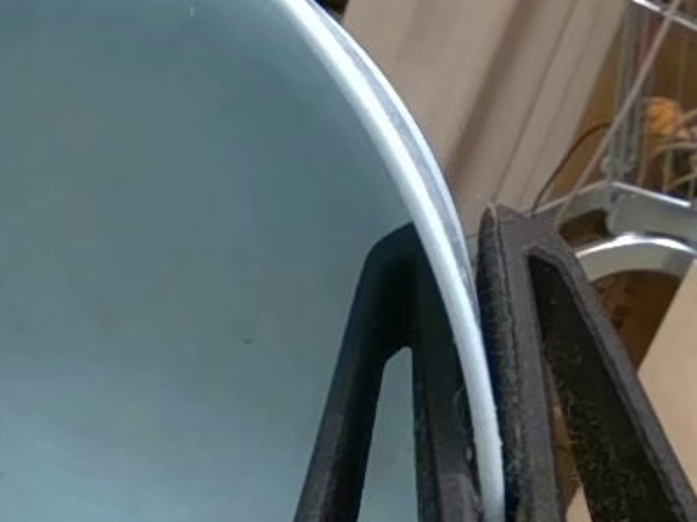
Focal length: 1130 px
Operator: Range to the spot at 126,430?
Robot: 18.3 cm
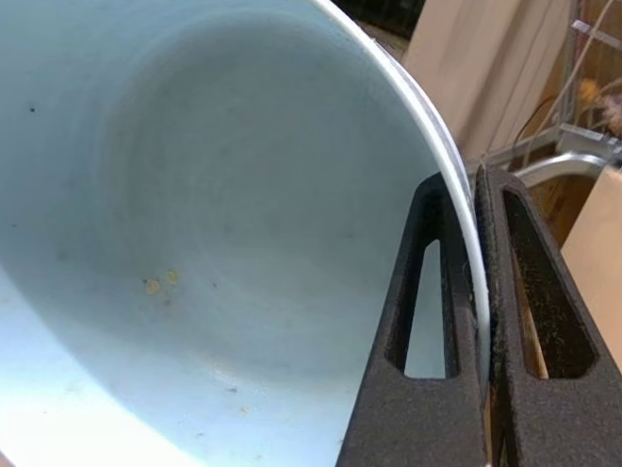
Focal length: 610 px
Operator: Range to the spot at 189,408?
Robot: 17.8 cm
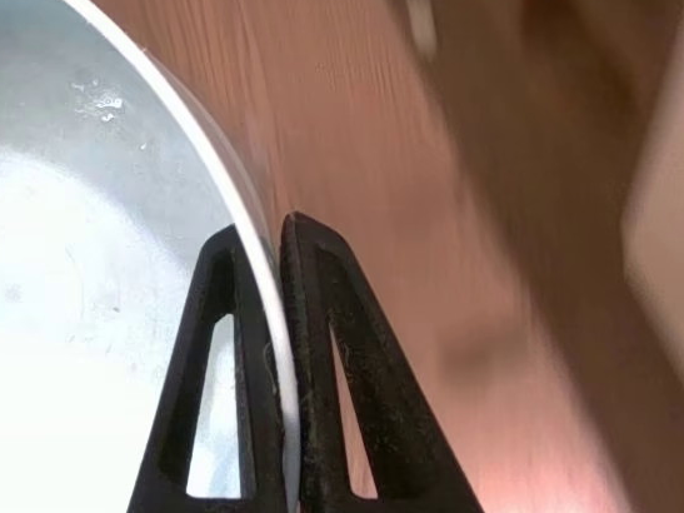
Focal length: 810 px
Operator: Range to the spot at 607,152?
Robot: 61.4 cm
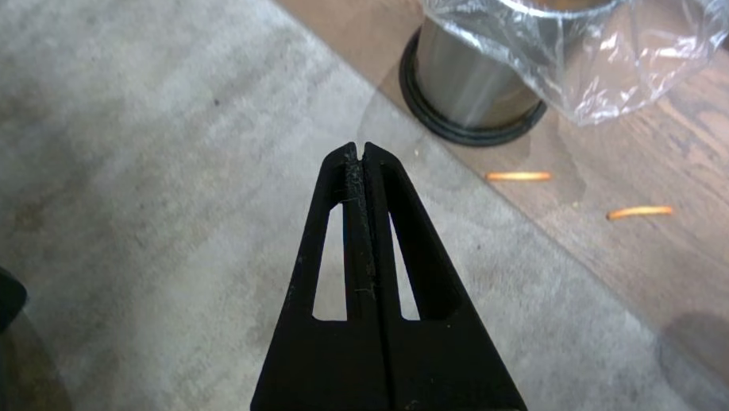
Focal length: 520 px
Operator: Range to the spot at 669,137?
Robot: 82.1 cm
